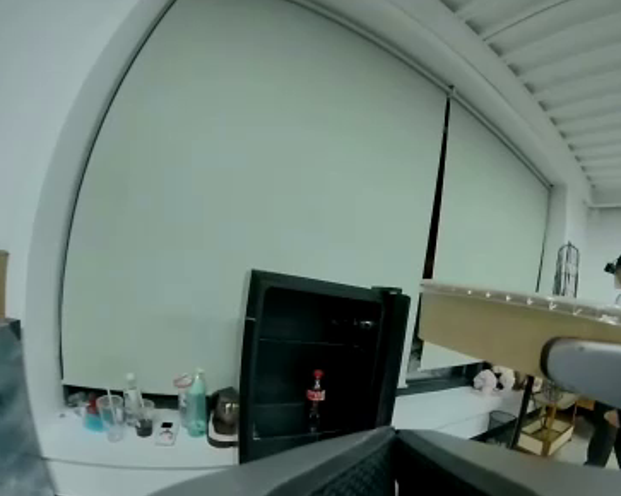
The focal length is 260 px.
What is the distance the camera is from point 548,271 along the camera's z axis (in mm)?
1912

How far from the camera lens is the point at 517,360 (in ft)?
0.335

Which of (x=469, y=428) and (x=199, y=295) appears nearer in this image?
(x=199, y=295)

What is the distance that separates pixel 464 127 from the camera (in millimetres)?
1666

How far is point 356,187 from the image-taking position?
4.377ft

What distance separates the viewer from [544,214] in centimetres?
205.8

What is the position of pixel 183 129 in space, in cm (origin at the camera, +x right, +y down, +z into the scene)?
(-55.4, -51.5, 111.2)

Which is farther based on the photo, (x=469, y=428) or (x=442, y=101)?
(x=442, y=101)

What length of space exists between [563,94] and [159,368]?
331.6cm

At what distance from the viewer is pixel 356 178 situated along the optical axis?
4.395 feet

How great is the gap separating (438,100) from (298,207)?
1311 millimetres

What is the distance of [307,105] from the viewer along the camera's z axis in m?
1.290

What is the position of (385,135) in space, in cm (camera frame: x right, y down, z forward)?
(39.7, -65.4, 142.2)

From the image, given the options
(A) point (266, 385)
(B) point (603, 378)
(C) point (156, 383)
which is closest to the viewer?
(B) point (603, 378)

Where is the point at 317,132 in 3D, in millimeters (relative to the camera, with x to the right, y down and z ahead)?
(16, -574, 1294)

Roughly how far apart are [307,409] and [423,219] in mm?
1213

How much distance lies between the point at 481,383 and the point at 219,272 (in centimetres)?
194.9

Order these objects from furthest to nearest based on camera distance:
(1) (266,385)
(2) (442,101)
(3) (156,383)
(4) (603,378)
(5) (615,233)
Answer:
(5) (615,233)
(2) (442,101)
(3) (156,383)
(1) (266,385)
(4) (603,378)

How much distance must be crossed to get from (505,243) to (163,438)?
248.5 cm

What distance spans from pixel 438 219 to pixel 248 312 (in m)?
1.333

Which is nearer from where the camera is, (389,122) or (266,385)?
(266,385)

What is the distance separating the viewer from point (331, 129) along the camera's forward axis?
1321mm

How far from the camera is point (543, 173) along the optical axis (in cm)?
200.9
